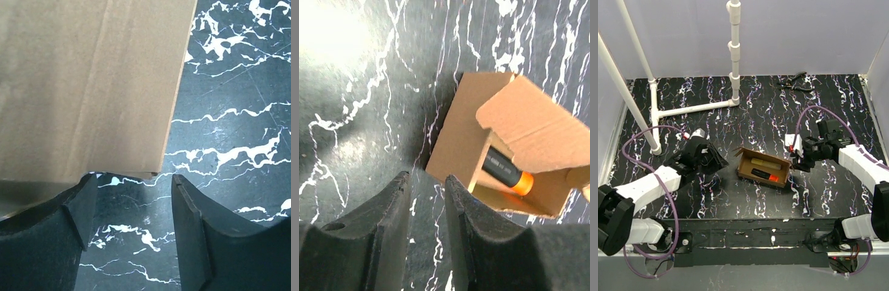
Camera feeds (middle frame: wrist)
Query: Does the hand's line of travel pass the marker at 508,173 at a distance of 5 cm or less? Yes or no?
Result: no
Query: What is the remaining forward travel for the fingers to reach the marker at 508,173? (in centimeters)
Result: about 6.3 cm
